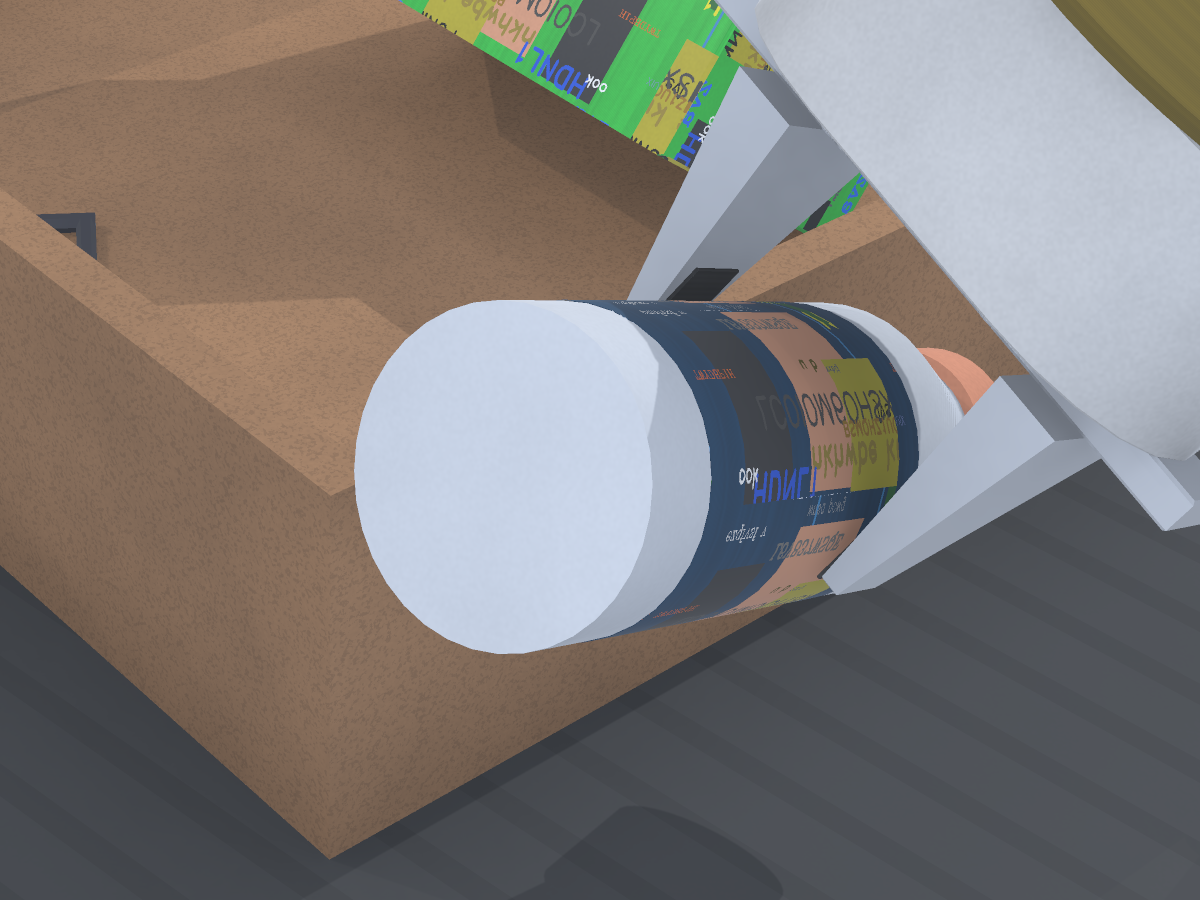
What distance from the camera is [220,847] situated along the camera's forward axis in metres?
0.462

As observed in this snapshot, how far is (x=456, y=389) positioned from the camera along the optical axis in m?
0.357

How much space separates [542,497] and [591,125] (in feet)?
1.034

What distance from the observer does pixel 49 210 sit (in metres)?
0.611

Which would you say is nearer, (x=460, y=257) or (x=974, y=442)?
(x=974, y=442)

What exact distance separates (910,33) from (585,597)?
8.6cm

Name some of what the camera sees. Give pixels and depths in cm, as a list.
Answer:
- bottle (637, 459): 34.4 cm

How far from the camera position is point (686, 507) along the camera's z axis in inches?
13.81

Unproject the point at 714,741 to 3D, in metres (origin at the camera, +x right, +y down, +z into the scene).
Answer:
(0.020, 0.051, 0.490)

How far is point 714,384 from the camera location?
0.362m

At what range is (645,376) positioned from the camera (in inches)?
13.74

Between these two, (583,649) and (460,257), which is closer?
(583,649)

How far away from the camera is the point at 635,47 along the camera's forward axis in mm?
569

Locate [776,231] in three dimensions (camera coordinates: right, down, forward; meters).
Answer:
(0.026, -0.032, 0.414)

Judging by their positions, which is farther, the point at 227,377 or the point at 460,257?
the point at 460,257

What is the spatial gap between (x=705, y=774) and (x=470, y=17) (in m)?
0.190

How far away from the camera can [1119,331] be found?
35.7cm

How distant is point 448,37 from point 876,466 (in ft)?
1.035
